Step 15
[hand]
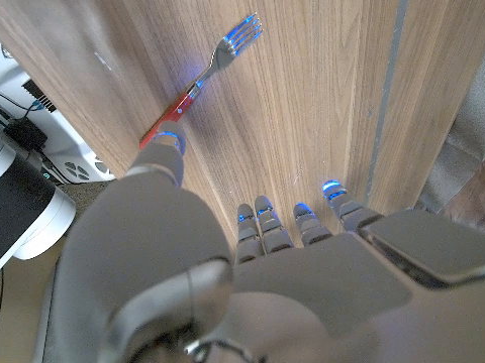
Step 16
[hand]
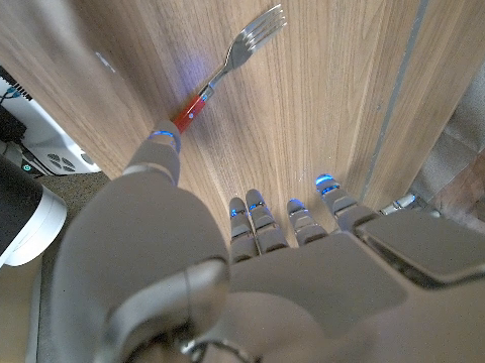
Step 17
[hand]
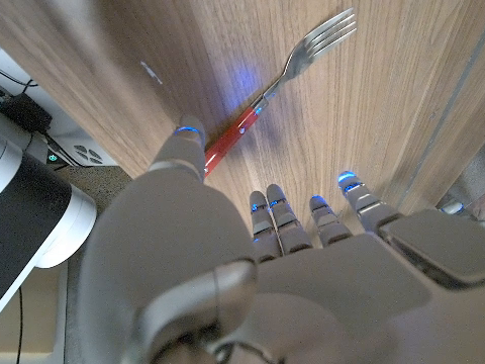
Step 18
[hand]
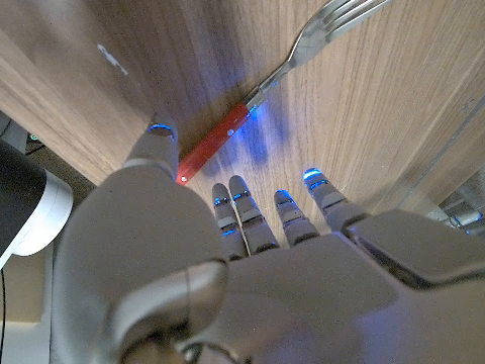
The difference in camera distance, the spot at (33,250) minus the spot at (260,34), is 215 mm.
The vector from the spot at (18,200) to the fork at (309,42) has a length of 450 mm.
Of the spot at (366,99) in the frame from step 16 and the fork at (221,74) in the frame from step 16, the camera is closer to the fork at (221,74) in the frame from step 16.
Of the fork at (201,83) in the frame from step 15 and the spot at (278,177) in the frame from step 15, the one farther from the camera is the spot at (278,177) in the frame from step 15.
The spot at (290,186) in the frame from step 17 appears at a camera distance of 338 mm.
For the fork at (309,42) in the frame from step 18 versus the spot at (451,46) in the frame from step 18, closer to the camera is the fork at (309,42) in the frame from step 18.
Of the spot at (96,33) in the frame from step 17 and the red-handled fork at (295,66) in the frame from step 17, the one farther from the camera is the red-handled fork at (295,66) in the frame from step 17.
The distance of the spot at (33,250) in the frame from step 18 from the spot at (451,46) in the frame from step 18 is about 640 mm.
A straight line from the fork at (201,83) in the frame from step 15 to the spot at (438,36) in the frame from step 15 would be 435 mm long.
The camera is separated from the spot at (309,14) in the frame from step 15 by 297 mm.
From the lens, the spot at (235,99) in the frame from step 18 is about 171 mm away.
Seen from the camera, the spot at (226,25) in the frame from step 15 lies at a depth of 257 mm.
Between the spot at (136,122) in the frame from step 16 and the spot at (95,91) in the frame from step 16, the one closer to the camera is the spot at (95,91) in the frame from step 16.
